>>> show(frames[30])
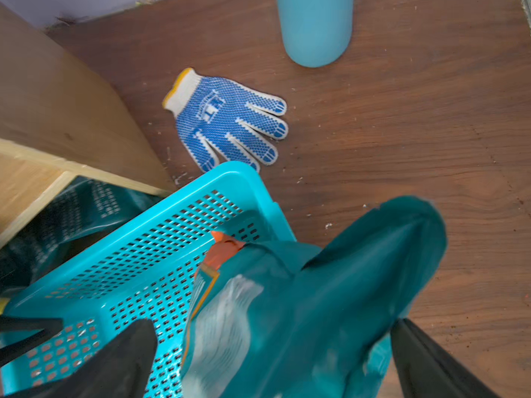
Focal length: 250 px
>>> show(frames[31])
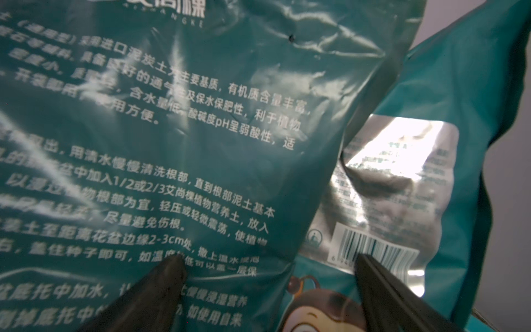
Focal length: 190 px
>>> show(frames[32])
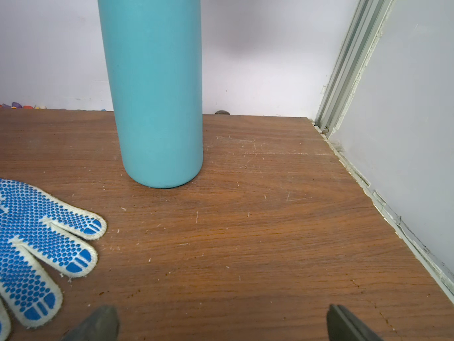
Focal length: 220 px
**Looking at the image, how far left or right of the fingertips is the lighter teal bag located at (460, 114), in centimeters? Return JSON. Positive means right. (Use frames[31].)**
{"right_cm": 9.5}

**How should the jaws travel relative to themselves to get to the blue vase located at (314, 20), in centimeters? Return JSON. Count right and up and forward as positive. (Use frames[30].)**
{"right_cm": 5.3, "up_cm": 12.7, "forward_cm": 29.3}

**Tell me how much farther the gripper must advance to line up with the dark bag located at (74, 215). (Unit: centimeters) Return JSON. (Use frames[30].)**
{"value_cm": 20.5}

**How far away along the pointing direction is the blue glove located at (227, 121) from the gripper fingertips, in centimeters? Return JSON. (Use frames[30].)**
{"value_cm": 33.1}

